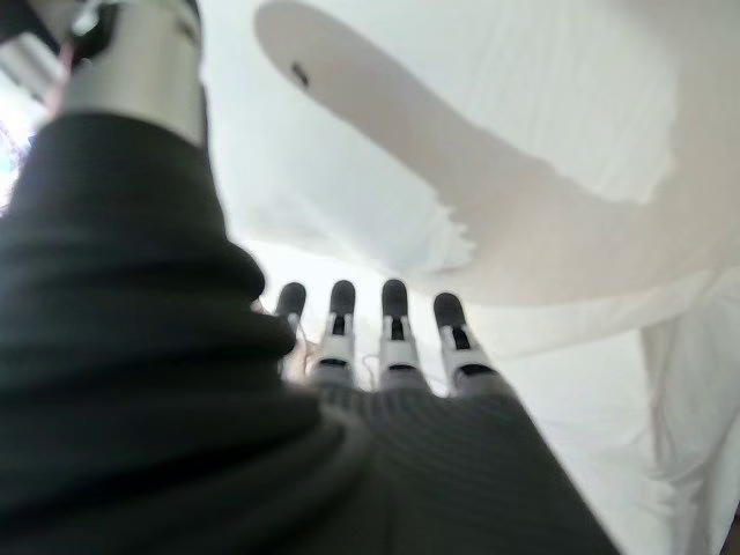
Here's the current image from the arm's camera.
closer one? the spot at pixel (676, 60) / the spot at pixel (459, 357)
spot at pixel (459, 357)
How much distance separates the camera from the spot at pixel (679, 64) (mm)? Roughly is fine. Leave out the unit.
192
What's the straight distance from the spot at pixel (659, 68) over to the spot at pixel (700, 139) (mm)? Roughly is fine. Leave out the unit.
53
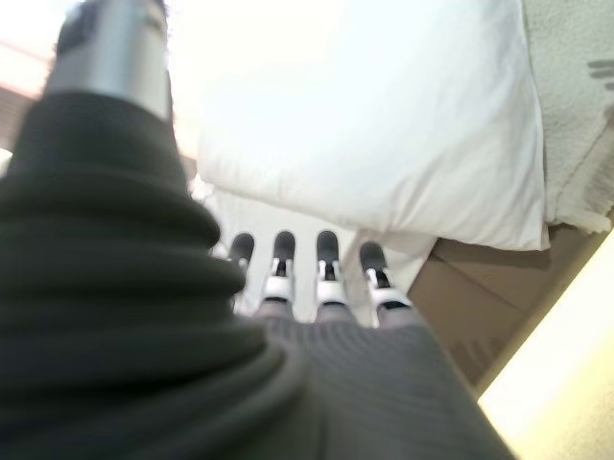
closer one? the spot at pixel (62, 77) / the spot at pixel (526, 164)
spot at pixel (62, 77)
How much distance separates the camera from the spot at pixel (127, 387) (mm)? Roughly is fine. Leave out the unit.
47
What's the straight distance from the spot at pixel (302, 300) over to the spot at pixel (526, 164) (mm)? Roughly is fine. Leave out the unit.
414
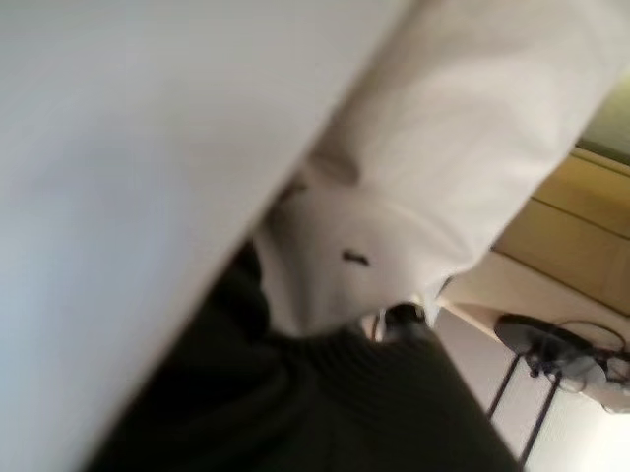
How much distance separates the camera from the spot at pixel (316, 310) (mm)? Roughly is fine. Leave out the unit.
112
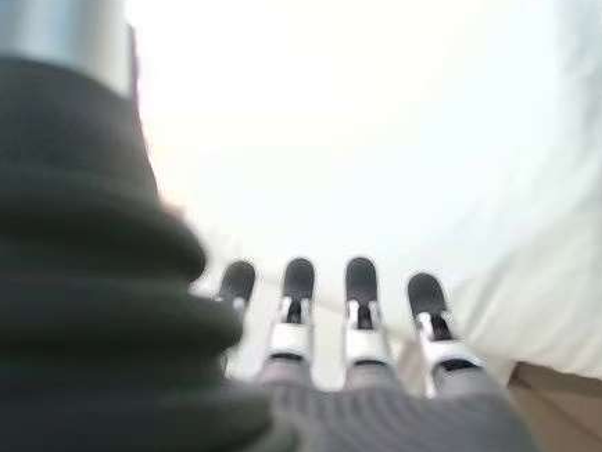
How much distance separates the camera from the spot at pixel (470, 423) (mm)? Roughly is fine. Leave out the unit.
80
